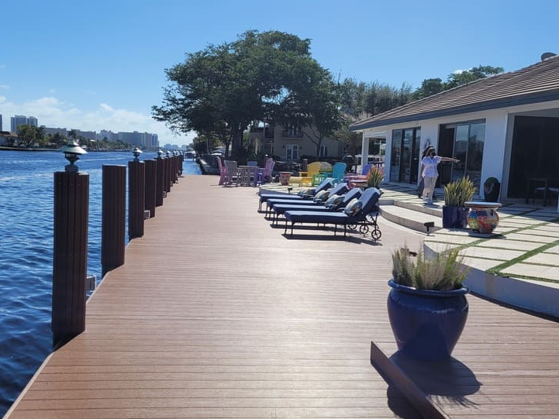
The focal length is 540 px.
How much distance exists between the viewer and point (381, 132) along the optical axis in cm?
2561

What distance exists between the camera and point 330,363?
395cm

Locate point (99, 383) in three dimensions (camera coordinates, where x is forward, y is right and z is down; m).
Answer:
(3.41, -1.15, 1.11)

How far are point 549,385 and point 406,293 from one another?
1.04m

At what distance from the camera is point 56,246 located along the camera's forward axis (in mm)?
4105

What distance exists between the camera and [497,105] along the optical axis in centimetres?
1371

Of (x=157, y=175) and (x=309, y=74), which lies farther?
(x=309, y=74)

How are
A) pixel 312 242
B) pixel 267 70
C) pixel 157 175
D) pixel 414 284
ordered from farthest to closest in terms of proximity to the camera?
pixel 267 70 > pixel 157 175 > pixel 312 242 > pixel 414 284

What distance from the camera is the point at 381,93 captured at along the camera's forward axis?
5792 centimetres

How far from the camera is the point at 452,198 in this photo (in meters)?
9.39

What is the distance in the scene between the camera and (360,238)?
10.3 meters

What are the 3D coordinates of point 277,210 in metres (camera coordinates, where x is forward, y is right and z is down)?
(11.26, -0.04, 0.02)

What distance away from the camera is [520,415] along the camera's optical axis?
299cm

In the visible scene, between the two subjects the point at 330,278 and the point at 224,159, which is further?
the point at 224,159

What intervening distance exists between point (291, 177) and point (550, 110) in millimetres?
9785

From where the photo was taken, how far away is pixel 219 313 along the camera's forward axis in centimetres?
507

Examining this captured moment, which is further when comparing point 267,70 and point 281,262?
point 267,70

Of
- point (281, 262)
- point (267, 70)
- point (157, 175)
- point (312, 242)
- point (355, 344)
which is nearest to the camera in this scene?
point (355, 344)

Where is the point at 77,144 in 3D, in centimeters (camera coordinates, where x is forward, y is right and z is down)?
(495, -185, -60)

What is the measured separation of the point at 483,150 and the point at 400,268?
1307 centimetres

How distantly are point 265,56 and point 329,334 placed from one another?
34.6 m

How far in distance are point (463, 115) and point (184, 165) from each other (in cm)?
4630

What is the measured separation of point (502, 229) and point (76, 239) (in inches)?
300
